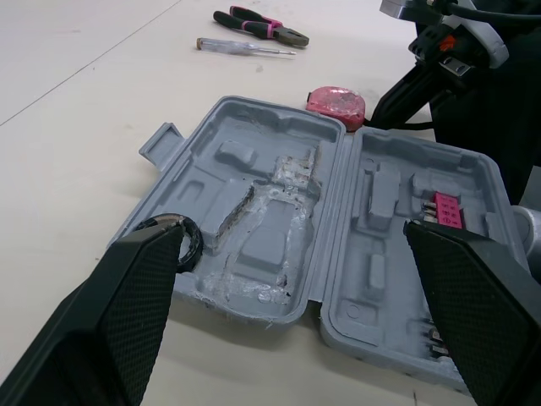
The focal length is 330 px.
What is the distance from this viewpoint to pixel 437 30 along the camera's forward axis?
0.879 ft

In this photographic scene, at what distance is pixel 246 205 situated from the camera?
230 mm

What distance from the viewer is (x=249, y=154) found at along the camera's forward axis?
0.257 m

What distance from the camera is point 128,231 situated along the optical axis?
0.197 metres

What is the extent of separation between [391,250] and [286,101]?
0.635 ft

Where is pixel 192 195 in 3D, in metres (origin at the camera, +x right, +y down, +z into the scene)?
(-0.055, -0.004, 0.229)

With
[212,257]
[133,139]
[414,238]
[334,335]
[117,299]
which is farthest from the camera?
[133,139]

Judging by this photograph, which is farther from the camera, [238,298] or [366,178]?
[366,178]

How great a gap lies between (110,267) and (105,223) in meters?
0.173

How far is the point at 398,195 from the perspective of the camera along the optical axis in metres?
0.238

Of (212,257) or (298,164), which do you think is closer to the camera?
(212,257)

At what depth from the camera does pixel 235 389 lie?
0.517 feet

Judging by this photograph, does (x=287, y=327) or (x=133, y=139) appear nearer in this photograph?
(x=287, y=327)

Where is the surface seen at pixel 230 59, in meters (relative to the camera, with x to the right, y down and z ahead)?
(-0.049, -0.170, 0.394)

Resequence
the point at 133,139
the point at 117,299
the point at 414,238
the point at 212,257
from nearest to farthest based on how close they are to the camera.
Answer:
the point at 117,299 < the point at 414,238 < the point at 212,257 < the point at 133,139

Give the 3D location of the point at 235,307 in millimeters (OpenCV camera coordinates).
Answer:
(-19, 57, 179)

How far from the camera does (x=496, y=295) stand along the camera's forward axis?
0.205ft

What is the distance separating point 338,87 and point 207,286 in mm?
256

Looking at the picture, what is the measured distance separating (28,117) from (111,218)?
0.159 m

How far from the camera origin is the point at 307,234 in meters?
0.218

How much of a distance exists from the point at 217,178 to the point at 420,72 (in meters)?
0.203

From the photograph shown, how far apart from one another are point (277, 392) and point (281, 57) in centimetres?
36.9

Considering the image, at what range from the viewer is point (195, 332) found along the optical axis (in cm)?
17.5
